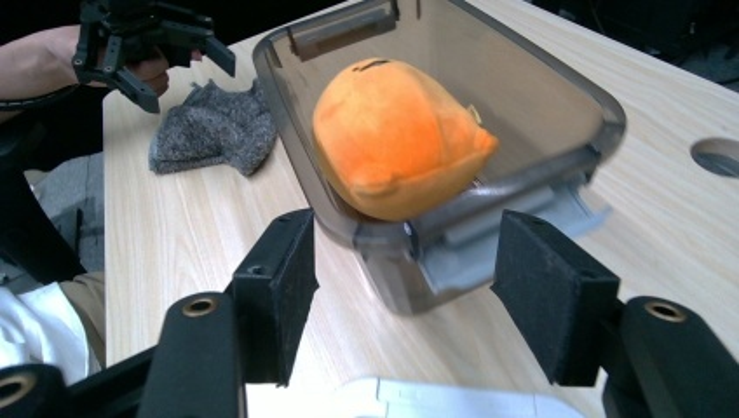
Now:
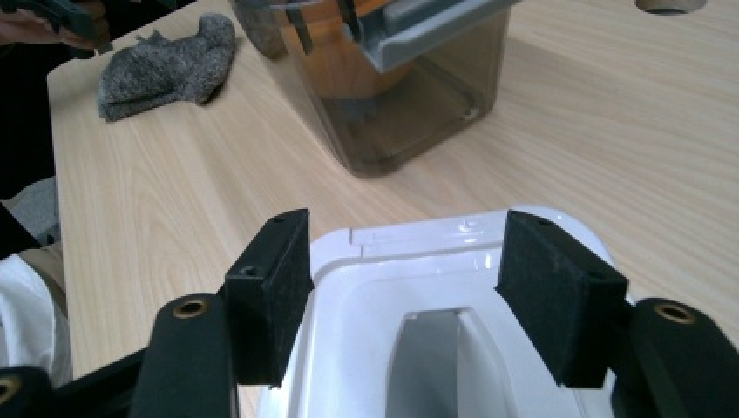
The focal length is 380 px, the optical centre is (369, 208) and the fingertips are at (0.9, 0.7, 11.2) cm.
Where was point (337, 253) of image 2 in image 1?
[363, 407]
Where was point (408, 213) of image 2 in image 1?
[435, 366]
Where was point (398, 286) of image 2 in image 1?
out of view
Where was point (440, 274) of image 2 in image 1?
out of view
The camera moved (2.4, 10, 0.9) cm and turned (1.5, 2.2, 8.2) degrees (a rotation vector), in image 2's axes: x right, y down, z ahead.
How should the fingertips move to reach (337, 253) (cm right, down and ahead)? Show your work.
Match in image 1: (363, 407)
Lens distortion: small
Corrected for the turn = (363, 407) rotated by (-1.5, -2.2, -8.2) degrees = (378, 420)
Disparity in y = 420 - 253 = 167 px
Pixels from centre = 420 - 208 = 212 px
Depth = (focal length * move down - pixels from centre * move ahead) / disparity = (380 * 10 - 212 * 0.9) / 167 = (3800 - 190.8) / 167 = 3609.2 / 167 = 21.6 cm
Right of the camera = (x - centre x) * depth / focal length = (337 - 369) * 21.6 / 380 = -1.8 cm
Down from the camera = (y - centre y) * depth / focal length = (253 - 208) * 21.6 / 380 = 2.6 cm
From the fingertips = (right, down, depth) - fingertips = (-1.8, 2.6, 21.6) - (0.9, 0.7, 11.2) = (-2.7, 1.9, 10.4) cm
Between the fingers? no
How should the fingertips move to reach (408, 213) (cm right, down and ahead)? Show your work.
Match in image 1: (435, 366)
Lens distortion: small
Corrected for the turn = (435, 366) rotated by (-1.5, -2.2, -8.2) degrees = (443, 367)
Disparity in y = 367 - 213 = 154 px
Pixels from centre = 367 - 208 = 159 px
Depth = (focal length * move down - pixels from centre * move ahead) / disparity = (380 * 10 - 159 * 0.9) / 154 = (3800 - 143.1) / 154 = 3656.9 / 154 = 23.7 cm
Right of the camera = (x - centre x) * depth / focal length = (408 - 369) * 23.7 / 380 = 2.4 cm
Down from the camera = (y - centre y) * depth / focal length = (213 - 208) * 23.7 / 380 = 0.3 cm
From the fingertips = (right, down, depth) - fingertips = (2.4, 0.3, 23.7) - (0.9, 0.7, 11.2) = (1.5, -0.4, 12.5) cm
Between the fingers? no
